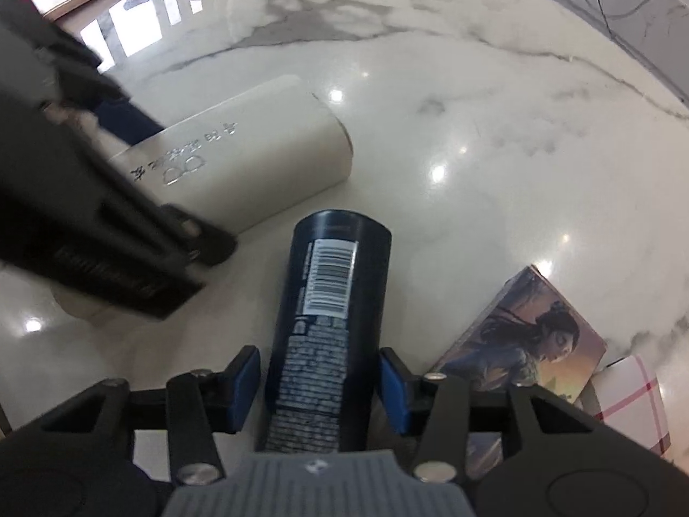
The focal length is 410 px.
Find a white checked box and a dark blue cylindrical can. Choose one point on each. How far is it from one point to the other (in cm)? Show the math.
White checked box: at (632, 400), depth ~ 13.6 cm
Dark blue cylindrical can: at (325, 319), depth ~ 12.8 cm
Gap in the image plane ~ 15.0 cm
Depth gap = 13.6 - 12.8 = 0.8 cm
Straight-line distance = sqrt(gap in the image plane**2 + depth gap**2) = sqrt(15.0**2 + 0.8**2) = 15.0 cm
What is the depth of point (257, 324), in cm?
17.5
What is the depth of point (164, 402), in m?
0.08
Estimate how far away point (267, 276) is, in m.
0.18
